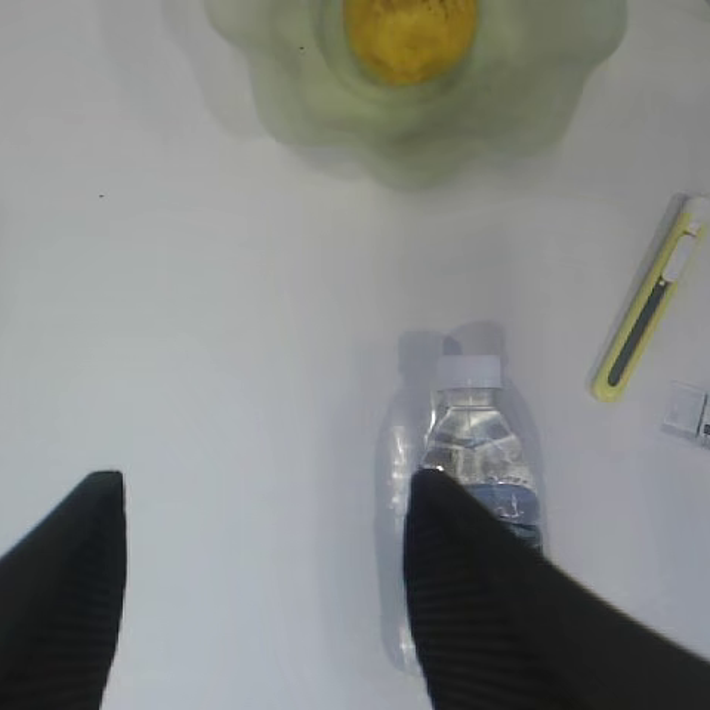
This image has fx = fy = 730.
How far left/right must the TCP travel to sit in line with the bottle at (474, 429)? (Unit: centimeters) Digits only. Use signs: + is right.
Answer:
10.9
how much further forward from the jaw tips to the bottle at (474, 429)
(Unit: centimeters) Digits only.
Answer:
23.0
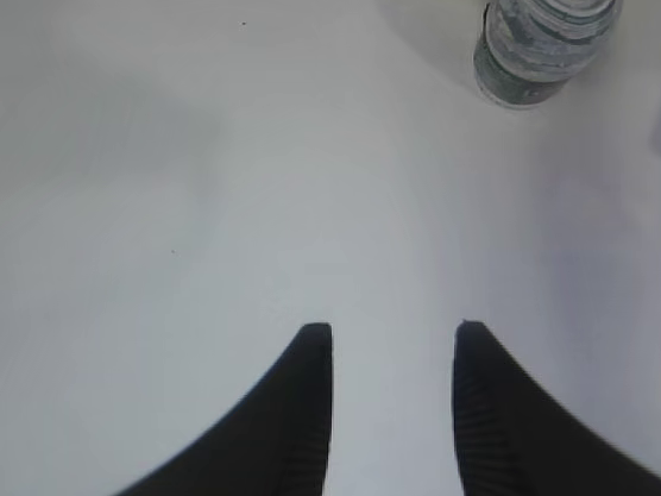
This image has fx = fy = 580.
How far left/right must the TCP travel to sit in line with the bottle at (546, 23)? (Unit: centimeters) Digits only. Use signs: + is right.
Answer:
6.8
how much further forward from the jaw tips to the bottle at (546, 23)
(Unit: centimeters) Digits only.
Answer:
16.9
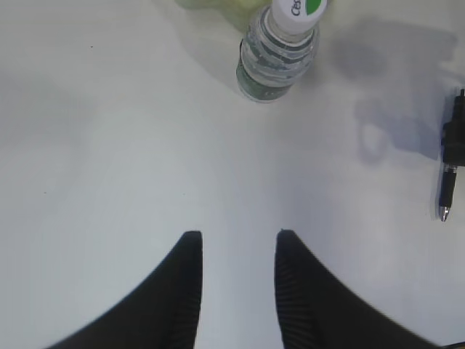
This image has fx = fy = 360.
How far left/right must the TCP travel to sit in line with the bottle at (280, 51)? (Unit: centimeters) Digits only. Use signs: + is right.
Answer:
3.0
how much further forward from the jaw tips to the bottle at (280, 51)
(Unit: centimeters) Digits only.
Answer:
17.2
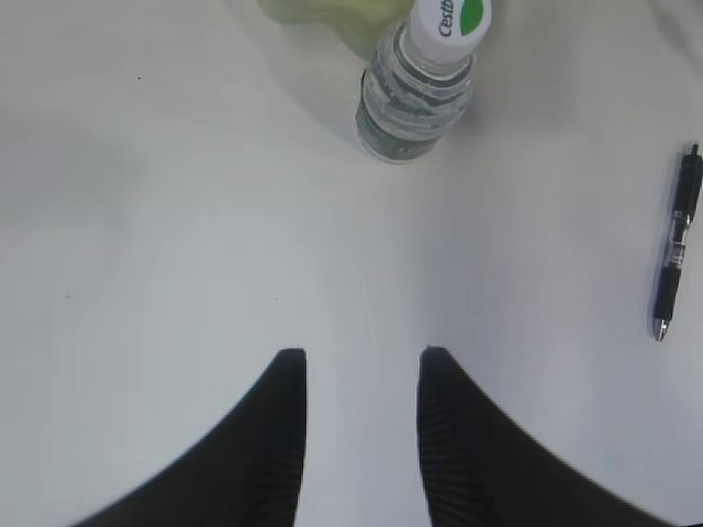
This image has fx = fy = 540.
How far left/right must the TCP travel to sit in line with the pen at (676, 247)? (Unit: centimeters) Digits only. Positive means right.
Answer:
23.4
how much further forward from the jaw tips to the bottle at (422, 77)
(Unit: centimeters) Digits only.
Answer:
16.7
